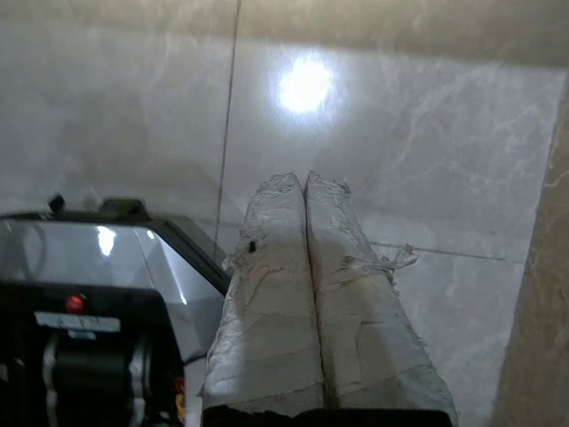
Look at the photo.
1. For this image, determine the depth of point column 372, row 14. Use millimeters. Answer in a sentence.
Point column 372, row 14 appears at a camera distance of 775 mm.
2. Compute the norm of the vector from point column 166, row 291 to point column 372, row 14. Use millimeters. Answer in a sentence.
The distance of point column 166, row 291 from point column 372, row 14 is about 556 mm.
3. Checking: how far is point column 8, row 302 from my camera right now in millimeters? Answer in a sentence.
From the lens, point column 8, row 302 is about 659 mm away.
4. Point column 118, row 60 and point column 166, row 291: which one is nearer to the camera? Answer in a sentence.
Checking point column 118, row 60 against point column 166, row 291, the one with less depth is point column 166, row 291.
5. How far are point column 8, row 302 and point column 118, row 60 from each other in millimeters? Answer in a sentence.
Point column 8, row 302 and point column 118, row 60 sit about 446 mm from each other.
6. Is point column 567, row 354 out past 500 mm from the camera?
yes
7. What's the camera's distance to point column 173, row 389 in millimeters? Answer in a sentence.
The estimated depth of point column 173, row 389 from the camera is 712 mm.
8. Camera-to-point column 127, row 202 range in millimeters? Answer in a sentence.
The camera sees point column 127, row 202 at a depth of 801 mm.
